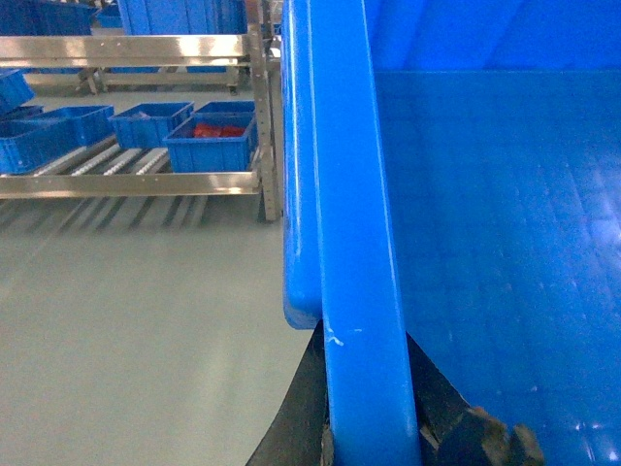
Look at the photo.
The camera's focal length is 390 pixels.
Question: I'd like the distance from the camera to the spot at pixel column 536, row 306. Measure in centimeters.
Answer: 23.7 centimeters

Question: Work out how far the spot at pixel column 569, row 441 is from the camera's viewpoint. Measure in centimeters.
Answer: 20.7 centimeters

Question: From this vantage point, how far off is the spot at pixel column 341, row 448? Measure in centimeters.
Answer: 6.5 centimeters

